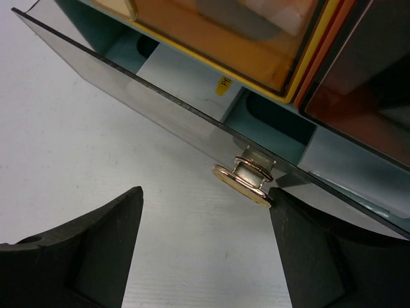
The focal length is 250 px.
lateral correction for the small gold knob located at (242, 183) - right
